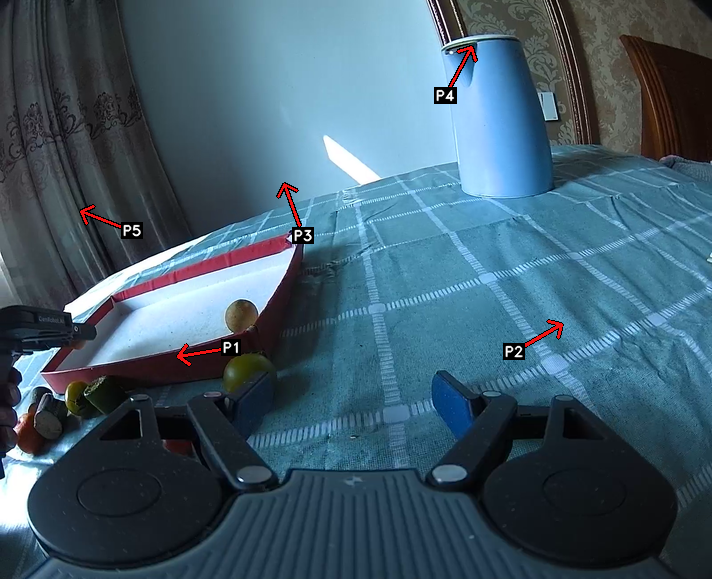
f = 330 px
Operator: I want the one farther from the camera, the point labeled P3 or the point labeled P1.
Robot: the point labeled P3
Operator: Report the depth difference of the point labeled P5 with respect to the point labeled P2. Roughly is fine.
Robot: 68 centimeters farther.
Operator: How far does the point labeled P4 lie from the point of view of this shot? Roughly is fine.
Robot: 32 centimeters or so.
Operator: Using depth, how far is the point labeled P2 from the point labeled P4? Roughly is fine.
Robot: Close to 36 centimeters.
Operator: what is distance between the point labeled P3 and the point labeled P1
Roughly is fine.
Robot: Around 108 centimeters.
